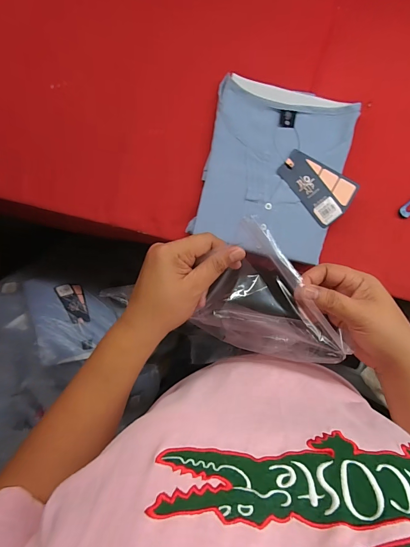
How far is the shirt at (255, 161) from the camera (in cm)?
51.7
